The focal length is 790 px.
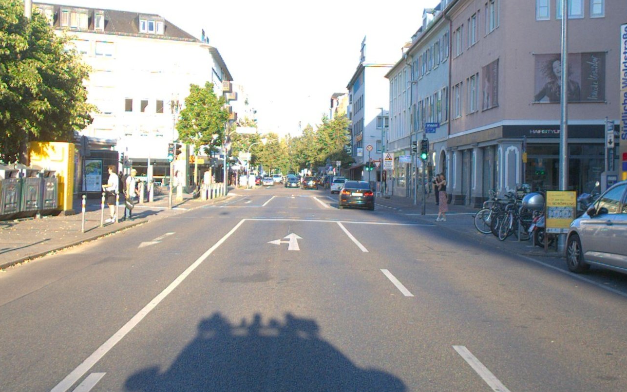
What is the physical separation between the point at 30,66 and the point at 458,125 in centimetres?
2747

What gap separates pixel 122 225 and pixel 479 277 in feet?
46.1

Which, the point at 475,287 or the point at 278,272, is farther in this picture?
the point at 278,272

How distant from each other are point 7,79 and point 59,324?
17598mm

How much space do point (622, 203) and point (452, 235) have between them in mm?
8041

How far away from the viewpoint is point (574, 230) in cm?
1392

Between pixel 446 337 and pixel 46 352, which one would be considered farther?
pixel 446 337

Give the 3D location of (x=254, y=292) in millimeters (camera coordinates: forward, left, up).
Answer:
(10122, 758, -1177)

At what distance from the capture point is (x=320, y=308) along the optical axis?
29.4 ft

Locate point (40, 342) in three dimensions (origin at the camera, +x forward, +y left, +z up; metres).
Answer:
(7.26, 2.51, -1.28)

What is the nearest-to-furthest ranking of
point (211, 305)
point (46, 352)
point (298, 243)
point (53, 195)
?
point (46, 352), point (211, 305), point (298, 243), point (53, 195)

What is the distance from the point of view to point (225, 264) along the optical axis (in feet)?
44.0

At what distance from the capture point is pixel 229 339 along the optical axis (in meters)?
7.26

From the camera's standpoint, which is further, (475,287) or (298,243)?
(298,243)

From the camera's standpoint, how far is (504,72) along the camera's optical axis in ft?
116

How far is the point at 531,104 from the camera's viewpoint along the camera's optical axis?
3512cm

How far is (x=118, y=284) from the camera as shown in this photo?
11.0m

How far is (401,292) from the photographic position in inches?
407

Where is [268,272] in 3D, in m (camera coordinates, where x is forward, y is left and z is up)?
(12.05, 0.69, -1.12)

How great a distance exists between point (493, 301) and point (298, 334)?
11.3 feet

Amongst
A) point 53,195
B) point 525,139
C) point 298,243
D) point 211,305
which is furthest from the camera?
point 525,139

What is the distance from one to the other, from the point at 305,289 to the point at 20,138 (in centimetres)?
1857

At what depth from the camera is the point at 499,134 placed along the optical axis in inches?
1428
